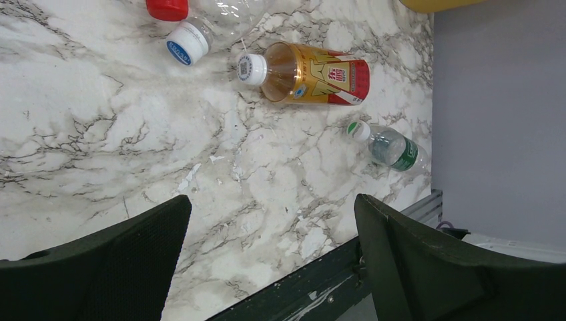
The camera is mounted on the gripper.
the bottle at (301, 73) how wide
0.061 meters
